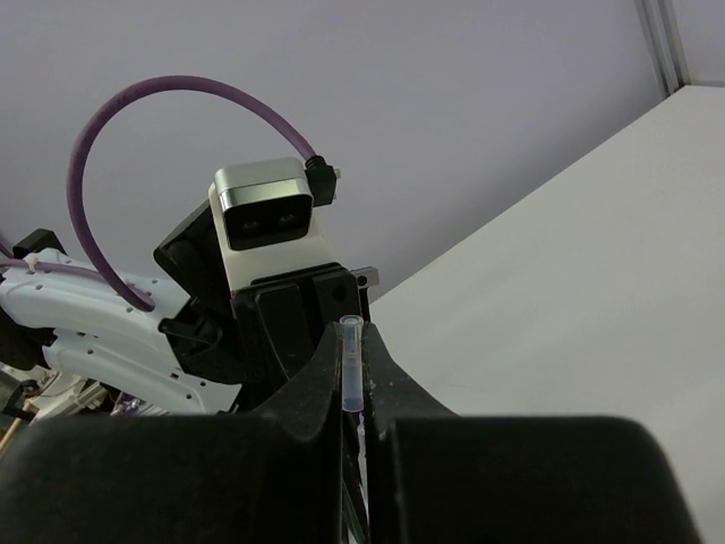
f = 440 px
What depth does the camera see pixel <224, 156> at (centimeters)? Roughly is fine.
66 cm.
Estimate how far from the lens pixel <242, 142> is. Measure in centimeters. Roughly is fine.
66 cm.
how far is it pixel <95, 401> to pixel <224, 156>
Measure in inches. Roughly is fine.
37 in.
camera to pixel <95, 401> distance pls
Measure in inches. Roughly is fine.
48 in.
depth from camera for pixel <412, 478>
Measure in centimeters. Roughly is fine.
3 cm.
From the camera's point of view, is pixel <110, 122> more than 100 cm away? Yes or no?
No.
